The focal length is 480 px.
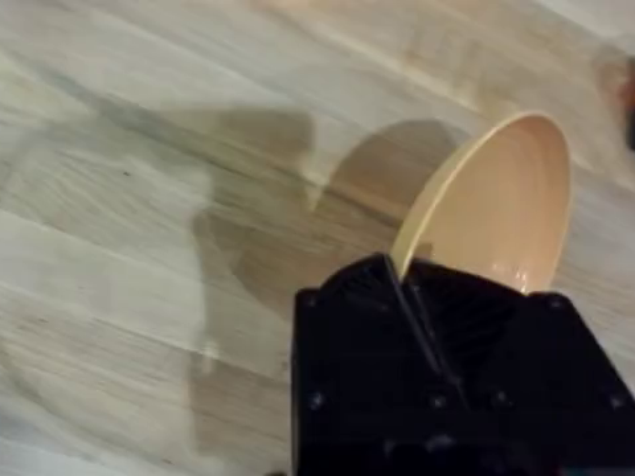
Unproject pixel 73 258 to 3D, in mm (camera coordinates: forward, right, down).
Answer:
(300, -157, 13)

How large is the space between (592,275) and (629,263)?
35 mm

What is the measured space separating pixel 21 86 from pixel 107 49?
0.058m

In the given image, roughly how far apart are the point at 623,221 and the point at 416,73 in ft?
0.674

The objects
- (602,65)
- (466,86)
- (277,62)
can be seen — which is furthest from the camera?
(602,65)

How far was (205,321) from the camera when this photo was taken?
322mm

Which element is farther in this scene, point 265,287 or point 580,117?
point 580,117

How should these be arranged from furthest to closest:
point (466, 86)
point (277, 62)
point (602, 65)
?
point (602, 65), point (466, 86), point (277, 62)

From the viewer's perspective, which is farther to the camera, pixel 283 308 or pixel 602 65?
pixel 602 65

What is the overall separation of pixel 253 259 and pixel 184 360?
0.082 m

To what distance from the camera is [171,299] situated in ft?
1.035

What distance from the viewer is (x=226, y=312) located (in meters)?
0.325

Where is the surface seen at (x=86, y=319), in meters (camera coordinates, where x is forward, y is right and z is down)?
(0.303, -0.150, 0.053)

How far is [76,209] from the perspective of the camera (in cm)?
30.0

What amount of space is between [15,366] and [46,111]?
0.163 m

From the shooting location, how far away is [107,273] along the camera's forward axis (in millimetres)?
305

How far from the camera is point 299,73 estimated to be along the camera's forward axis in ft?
1.093

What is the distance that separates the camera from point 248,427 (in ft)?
1.082

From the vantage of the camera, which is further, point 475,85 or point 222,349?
point 475,85

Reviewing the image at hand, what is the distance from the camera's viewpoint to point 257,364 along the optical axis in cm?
33.1

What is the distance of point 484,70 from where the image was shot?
367mm

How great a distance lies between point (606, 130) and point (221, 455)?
378 millimetres

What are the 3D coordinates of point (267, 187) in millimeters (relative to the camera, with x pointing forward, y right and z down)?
(330, -34, -35)
